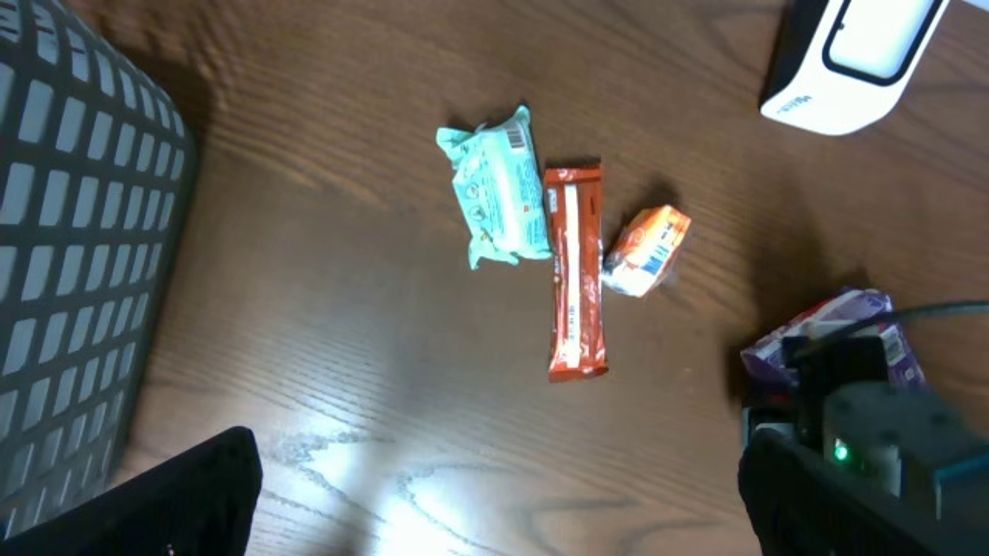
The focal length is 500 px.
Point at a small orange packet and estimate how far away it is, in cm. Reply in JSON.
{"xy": [575, 190], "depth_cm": 41.1}
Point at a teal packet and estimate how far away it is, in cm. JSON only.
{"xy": [492, 155], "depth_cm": 38.5}
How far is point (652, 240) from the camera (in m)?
0.390
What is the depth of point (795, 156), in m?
0.453
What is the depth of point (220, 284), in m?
0.406
